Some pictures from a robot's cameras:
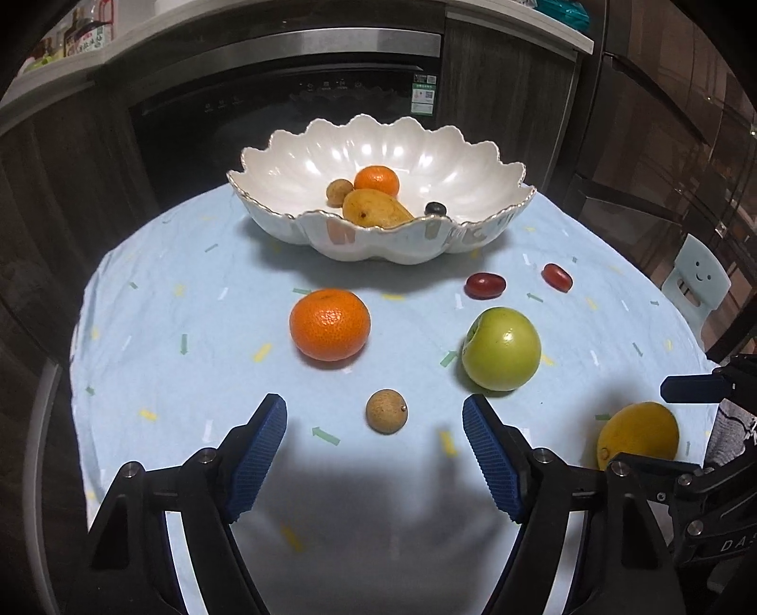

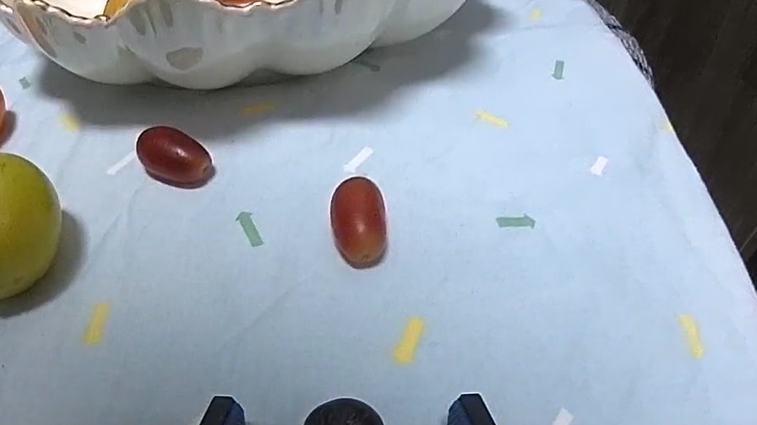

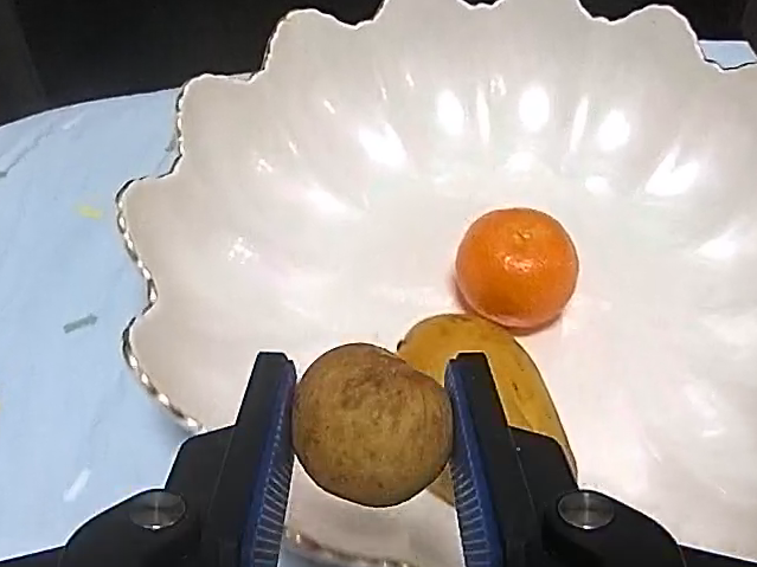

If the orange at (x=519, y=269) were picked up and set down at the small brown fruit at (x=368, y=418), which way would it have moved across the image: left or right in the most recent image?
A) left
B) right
A
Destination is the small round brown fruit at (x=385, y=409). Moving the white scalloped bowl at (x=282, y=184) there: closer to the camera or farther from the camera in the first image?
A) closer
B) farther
A
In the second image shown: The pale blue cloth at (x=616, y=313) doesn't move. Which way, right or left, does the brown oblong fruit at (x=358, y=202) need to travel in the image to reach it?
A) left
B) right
B
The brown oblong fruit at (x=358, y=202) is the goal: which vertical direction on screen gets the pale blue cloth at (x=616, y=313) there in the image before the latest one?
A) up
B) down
A
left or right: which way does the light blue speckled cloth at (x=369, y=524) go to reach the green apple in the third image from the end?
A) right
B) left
A
